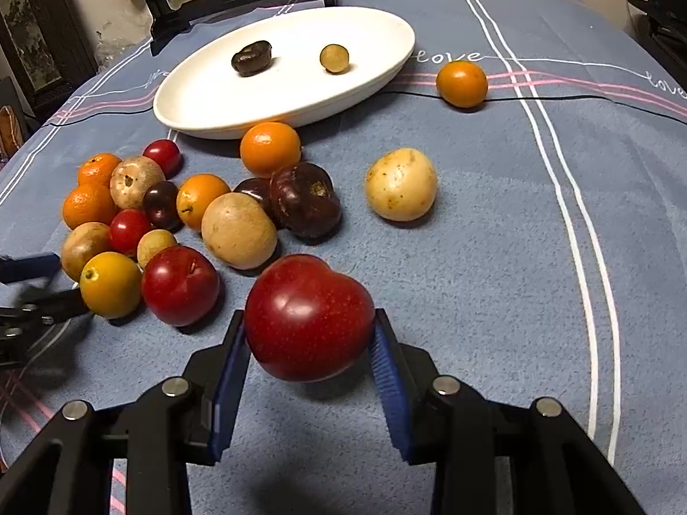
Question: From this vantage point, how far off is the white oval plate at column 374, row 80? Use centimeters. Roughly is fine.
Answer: 23cm

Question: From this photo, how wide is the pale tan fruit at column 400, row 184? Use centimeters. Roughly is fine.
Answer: 4cm

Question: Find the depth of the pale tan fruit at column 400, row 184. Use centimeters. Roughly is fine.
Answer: 16cm

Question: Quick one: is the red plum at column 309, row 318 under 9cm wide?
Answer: yes

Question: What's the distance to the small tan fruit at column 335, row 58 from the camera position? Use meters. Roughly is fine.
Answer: 0.29m

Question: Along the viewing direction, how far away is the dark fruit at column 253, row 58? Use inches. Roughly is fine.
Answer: 13in

